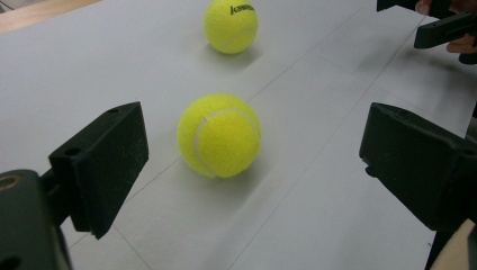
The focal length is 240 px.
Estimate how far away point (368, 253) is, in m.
0.18
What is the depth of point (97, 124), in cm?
7.6
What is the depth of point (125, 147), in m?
0.08
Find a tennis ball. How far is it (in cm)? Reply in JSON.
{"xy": [219, 128], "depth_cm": 16.7}
